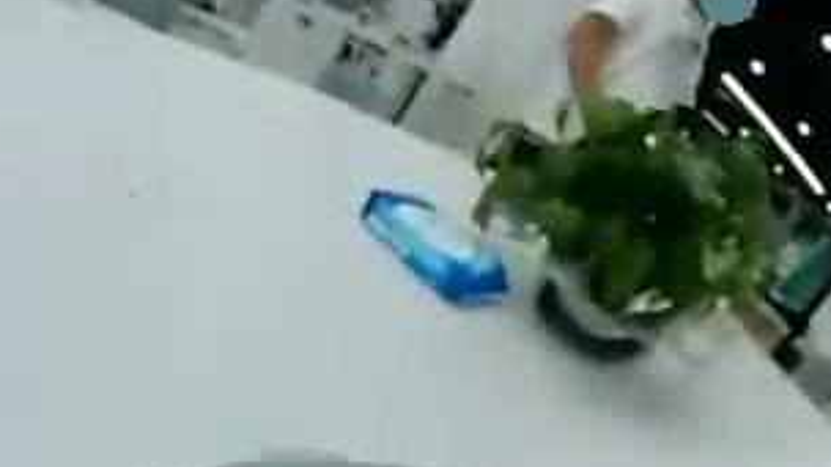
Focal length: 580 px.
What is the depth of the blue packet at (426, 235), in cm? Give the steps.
Physical span ≈ 18.6 cm
Endpoints: (378, 190), (496, 300)
Span in pixels = √((496 - 378)² + (300 - 190)²) = 161 px
Depth = focal length × physical span / span in pixels = 580 × 18.6 / 161 = 67.0 cm
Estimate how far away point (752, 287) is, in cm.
63.6
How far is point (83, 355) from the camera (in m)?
0.292
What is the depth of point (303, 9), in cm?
237.0
